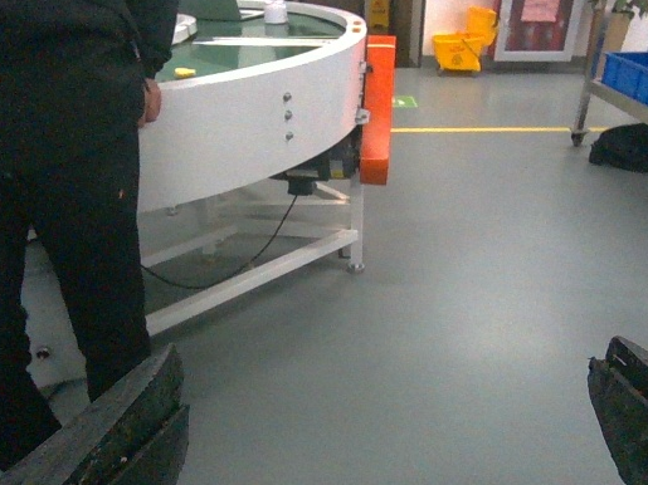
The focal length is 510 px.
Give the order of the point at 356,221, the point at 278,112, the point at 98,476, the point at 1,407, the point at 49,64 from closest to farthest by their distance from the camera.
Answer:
1. the point at 98,476
2. the point at 49,64
3. the point at 1,407
4. the point at 278,112
5. the point at 356,221

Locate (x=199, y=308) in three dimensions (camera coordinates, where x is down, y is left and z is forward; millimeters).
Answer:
(191, 357, 1493)

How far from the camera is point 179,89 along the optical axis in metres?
0.95

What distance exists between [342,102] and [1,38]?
2.690 ft

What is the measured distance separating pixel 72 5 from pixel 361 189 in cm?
114.1

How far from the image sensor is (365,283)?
183.8cm

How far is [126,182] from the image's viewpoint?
2.712ft

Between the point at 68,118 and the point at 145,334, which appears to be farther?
the point at 145,334

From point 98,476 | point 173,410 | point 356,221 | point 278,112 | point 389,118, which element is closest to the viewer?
point 98,476

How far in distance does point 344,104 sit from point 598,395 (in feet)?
4.24

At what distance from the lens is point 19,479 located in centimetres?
6.9

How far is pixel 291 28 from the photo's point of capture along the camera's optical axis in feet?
5.92

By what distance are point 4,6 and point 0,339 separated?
485mm

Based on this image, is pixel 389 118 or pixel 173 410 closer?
pixel 173 410

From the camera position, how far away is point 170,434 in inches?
3.84

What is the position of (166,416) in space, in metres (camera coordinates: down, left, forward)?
(0.032, 0.028, 0.095)

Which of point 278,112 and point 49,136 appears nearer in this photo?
point 49,136

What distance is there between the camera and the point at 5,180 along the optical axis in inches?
28.29

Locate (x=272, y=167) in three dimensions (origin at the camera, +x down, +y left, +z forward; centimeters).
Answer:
(-17.0, 11.6, 116.7)

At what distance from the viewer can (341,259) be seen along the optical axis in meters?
1.98

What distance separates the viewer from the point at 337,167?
1.52 meters

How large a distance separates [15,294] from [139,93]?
37.2 centimetres

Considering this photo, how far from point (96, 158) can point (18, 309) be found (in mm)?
284
